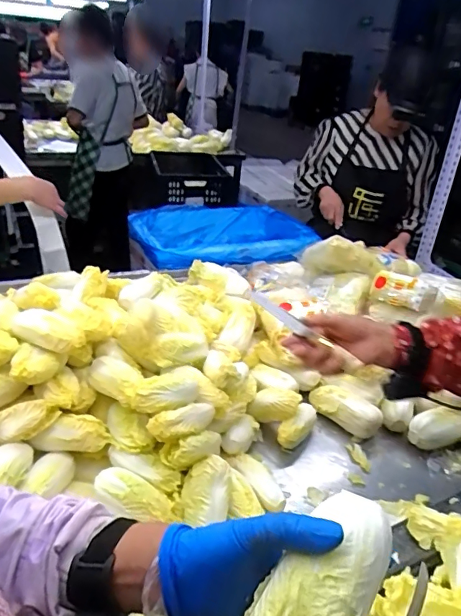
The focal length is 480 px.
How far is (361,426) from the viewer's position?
933 mm

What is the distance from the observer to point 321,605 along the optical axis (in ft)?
0.915

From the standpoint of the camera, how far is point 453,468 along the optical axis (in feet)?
2.978

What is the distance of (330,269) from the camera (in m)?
1.228

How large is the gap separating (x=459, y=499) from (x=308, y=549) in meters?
0.451

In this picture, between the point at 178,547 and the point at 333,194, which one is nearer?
the point at 178,547

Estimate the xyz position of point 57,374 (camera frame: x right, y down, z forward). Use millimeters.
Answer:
(-279, 108, 767)

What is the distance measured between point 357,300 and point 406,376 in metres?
0.432

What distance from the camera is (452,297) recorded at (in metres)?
1.137

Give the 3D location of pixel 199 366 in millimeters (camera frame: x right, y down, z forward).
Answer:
(-57, 108, 879)

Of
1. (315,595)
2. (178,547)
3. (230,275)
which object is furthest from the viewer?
(230,275)

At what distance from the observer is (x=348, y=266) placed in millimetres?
1194

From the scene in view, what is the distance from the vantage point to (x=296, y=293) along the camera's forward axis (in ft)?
3.790

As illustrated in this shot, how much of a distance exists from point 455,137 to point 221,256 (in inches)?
46.02

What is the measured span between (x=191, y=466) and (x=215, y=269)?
0.734 metres

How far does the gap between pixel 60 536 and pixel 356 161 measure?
71.41 inches

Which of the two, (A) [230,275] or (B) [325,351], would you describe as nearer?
(B) [325,351]

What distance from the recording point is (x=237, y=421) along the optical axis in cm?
86.4

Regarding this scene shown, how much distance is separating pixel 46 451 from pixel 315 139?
1656 millimetres

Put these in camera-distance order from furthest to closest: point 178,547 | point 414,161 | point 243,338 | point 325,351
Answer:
point 414,161, point 243,338, point 325,351, point 178,547

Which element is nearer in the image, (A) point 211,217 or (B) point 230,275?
(B) point 230,275

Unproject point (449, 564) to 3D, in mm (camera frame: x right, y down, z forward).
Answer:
(252, 294, 531)

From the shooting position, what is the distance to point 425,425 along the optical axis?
0.929 metres
